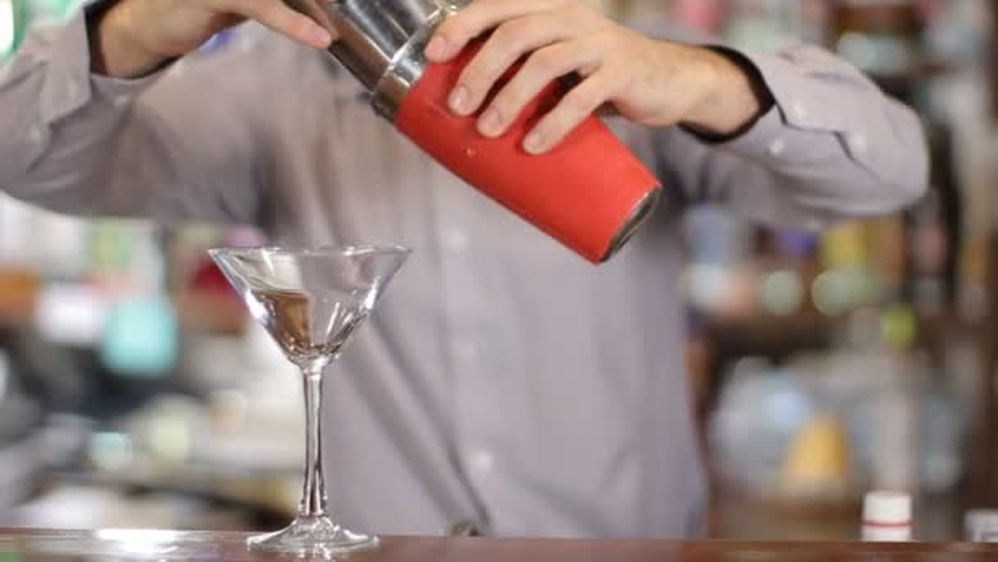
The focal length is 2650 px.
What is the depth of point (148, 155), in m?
2.088
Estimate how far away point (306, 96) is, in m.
2.150
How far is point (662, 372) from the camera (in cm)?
215.0
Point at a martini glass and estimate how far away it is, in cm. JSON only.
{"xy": [311, 342], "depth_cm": 160.4}
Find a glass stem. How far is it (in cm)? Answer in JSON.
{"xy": [312, 447], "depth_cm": 156.6}
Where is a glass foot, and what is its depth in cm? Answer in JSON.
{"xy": [312, 539], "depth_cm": 155.6}
